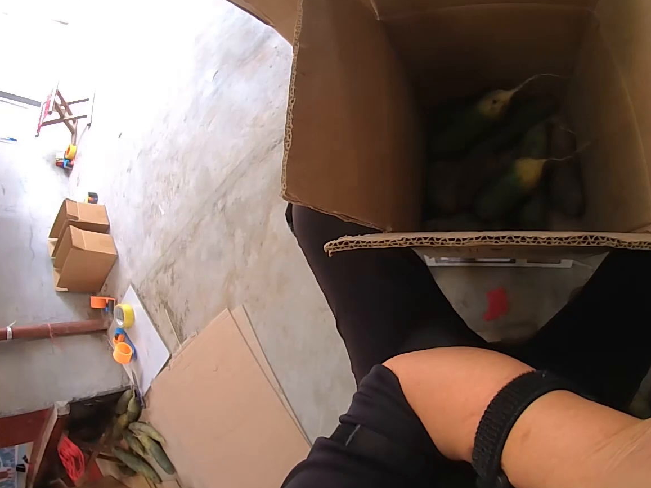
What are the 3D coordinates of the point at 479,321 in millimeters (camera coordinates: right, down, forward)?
(349, 171, 717)

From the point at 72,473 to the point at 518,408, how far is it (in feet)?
6.957

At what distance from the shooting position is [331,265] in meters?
0.412

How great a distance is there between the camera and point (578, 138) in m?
0.498

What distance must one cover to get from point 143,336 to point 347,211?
126.8 centimetres

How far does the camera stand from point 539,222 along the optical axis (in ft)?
1.700

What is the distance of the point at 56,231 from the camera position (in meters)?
1.309

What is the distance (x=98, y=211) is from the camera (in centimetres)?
147.2

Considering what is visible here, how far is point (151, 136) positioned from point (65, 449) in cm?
166.5

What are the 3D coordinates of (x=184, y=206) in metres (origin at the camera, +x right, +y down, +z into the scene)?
(-0.505, -0.141, 1.171)

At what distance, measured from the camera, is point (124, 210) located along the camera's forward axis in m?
1.399

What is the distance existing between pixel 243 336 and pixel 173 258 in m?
0.427

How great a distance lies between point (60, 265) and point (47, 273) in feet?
0.435

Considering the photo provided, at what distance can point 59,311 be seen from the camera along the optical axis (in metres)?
1.224

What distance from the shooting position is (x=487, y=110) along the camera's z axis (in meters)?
0.520

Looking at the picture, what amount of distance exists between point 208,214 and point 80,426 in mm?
1841

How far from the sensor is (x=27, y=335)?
0.994 m

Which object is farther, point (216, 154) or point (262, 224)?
point (216, 154)

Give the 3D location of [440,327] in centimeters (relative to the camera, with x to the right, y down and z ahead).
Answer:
(15.0, 10.9, 42.8)
